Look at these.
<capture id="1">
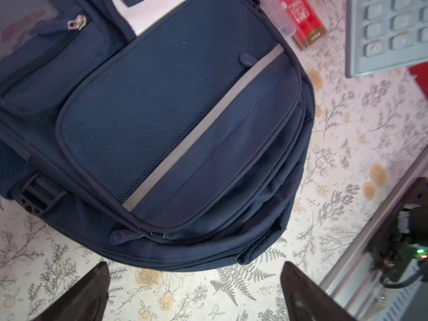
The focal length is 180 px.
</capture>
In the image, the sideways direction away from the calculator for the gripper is left.
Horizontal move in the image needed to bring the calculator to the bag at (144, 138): left.
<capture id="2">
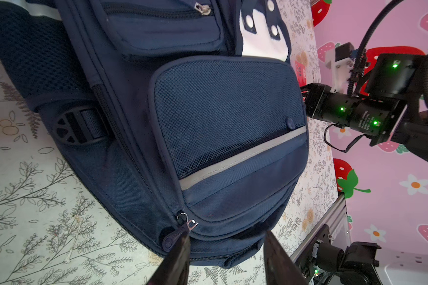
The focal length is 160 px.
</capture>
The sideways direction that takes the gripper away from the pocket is right.
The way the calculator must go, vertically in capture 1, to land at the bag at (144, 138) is down.
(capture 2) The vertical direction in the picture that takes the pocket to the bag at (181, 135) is down.
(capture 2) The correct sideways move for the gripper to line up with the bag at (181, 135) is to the left.
